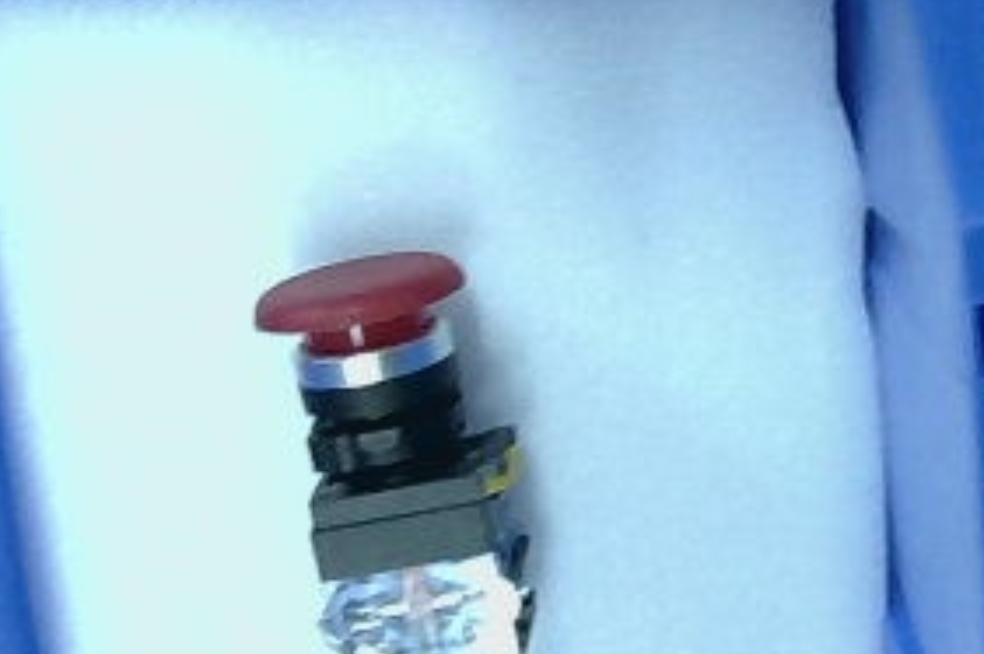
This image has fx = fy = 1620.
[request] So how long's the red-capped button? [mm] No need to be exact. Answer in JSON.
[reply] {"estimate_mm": 36}
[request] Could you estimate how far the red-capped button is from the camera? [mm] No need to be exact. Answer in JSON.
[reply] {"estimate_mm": 280}
